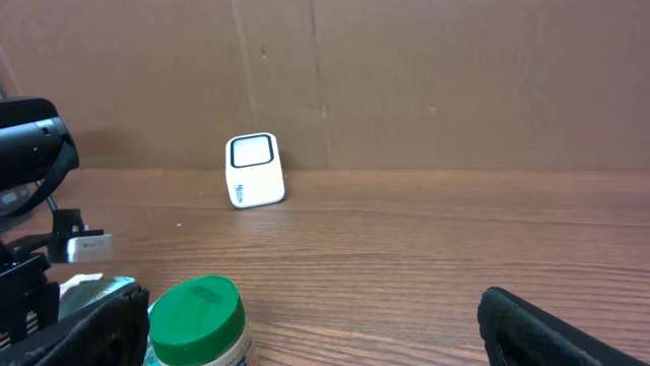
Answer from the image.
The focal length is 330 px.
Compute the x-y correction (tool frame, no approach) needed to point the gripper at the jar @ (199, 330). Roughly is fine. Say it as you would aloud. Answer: Eighty-three millimetres to the left, one hundred eleven millimetres down
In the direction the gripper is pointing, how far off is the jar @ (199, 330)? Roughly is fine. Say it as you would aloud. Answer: Eighty-six millimetres
